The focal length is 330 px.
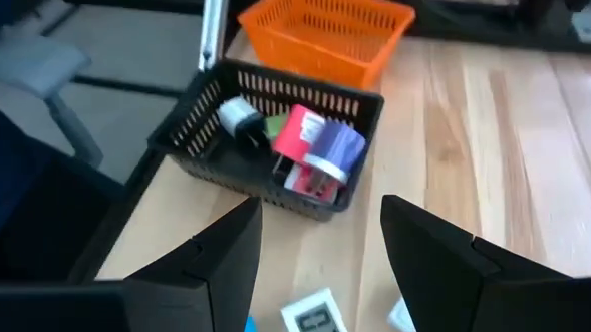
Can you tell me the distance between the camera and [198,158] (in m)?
0.25

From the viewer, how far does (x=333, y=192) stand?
22.7cm

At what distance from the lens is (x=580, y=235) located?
0.805ft

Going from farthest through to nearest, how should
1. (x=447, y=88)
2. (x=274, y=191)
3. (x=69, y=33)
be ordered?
(x=69, y=33) > (x=447, y=88) > (x=274, y=191)

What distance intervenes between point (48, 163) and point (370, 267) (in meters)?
0.61

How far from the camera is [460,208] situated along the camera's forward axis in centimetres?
26.2

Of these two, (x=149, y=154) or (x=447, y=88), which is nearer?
(x=149, y=154)

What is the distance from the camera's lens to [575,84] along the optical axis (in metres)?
0.34

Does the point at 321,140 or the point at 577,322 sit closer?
the point at 577,322

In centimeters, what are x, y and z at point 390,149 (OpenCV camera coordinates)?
(8.7, -1.5, 29.9)

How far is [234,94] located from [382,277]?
0.21 metres

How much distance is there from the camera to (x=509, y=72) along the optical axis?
359 mm

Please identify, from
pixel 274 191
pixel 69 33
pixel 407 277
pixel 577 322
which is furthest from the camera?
pixel 69 33

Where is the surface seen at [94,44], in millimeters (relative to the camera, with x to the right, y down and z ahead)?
(-1015, -614, 1638)

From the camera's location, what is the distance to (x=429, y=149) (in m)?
0.30

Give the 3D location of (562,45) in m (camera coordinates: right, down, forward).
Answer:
(0.307, -0.138, 0.366)

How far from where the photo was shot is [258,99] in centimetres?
30.7

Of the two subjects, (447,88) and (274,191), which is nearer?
(274,191)

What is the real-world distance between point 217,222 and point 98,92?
1.64 meters

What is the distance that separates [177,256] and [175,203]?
218mm

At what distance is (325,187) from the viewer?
0.23 metres

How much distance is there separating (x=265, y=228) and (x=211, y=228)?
0.18m

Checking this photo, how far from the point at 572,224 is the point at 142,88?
5.078 feet
